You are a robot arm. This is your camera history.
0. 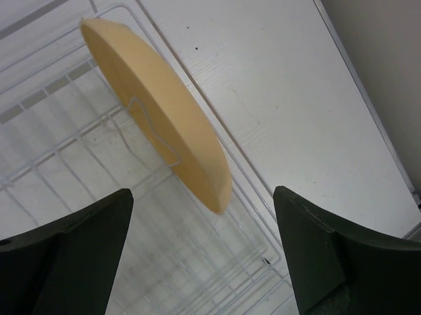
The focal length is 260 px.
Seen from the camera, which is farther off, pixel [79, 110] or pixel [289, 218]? pixel [79, 110]
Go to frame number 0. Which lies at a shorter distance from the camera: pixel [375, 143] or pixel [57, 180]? pixel [57, 180]
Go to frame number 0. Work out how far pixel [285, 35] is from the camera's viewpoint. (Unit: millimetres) 388
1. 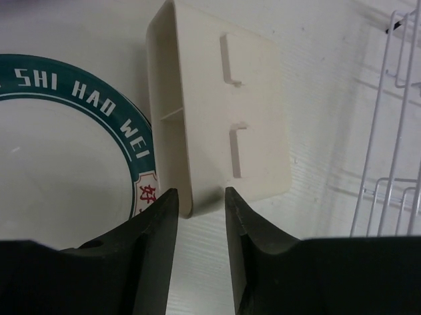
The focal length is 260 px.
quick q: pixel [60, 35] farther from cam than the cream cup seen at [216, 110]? yep
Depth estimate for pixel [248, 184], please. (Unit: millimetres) 164
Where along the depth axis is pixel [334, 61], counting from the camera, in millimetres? 253
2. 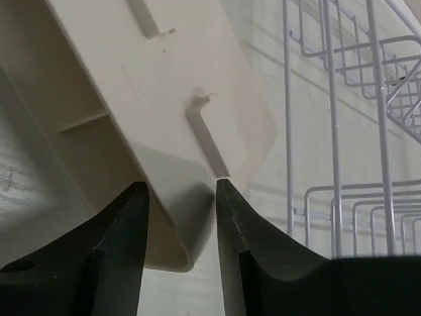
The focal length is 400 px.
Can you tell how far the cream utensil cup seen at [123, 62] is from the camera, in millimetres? 130
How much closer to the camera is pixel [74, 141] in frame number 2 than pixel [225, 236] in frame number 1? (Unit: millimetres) 70
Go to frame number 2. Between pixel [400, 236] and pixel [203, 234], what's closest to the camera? pixel [203, 234]
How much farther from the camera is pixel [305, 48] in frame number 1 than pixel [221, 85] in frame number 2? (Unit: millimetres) 74
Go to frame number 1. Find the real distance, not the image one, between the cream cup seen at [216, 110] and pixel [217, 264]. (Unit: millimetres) 132
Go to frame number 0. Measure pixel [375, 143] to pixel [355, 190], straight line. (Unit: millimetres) 86
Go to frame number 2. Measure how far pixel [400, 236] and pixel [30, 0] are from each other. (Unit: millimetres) 383
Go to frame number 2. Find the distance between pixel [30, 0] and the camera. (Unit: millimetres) 131
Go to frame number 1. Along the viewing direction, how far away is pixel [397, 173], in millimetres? 265
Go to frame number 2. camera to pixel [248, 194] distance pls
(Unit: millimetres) 239
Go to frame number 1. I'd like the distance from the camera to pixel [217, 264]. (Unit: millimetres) 217
